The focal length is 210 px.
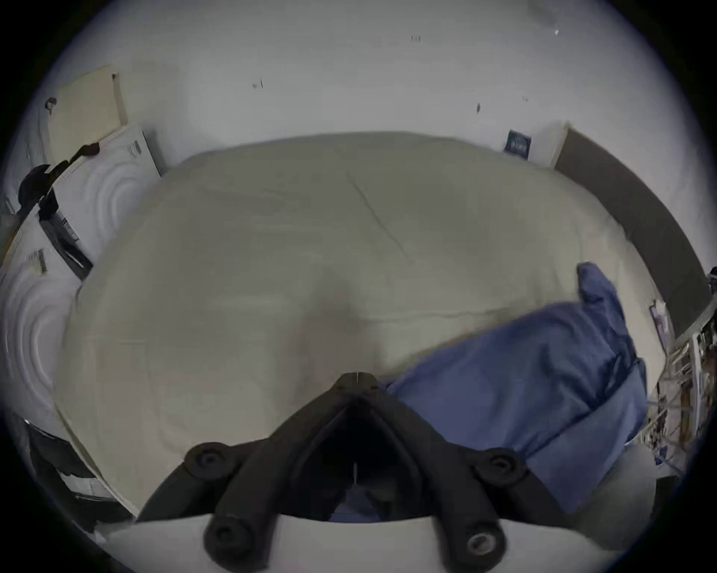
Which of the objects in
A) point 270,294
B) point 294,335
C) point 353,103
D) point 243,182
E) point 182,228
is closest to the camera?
point 294,335

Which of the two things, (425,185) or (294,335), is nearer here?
(294,335)

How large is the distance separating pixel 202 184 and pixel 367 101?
71.2 centimetres

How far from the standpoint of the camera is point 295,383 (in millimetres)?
170

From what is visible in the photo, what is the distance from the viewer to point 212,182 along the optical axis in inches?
16.76

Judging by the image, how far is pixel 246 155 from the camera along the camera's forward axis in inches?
22.37

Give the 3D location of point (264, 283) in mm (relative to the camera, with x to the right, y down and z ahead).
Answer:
(-110, -4, 230)

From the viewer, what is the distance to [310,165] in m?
0.446

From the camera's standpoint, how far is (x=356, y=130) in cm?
75.5

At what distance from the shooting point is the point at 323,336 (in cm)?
19.7

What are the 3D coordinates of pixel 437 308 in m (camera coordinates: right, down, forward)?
(0.084, 0.023, 0.216)

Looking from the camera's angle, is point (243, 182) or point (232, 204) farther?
point (243, 182)

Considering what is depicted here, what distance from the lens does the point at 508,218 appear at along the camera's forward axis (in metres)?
0.330

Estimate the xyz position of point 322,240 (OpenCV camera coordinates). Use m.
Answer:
(-0.048, -0.063, 0.273)

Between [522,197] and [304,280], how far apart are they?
0.554 m

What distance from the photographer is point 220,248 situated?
0.874 feet

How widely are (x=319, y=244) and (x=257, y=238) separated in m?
0.097

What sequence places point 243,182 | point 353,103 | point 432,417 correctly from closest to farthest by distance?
point 432,417, point 243,182, point 353,103

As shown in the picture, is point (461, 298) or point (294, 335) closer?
point (294, 335)

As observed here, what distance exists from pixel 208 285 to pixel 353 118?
2.898ft

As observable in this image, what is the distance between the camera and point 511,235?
0.299 metres

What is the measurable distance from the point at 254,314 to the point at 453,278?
23.1 centimetres

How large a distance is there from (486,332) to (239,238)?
34.3 centimetres
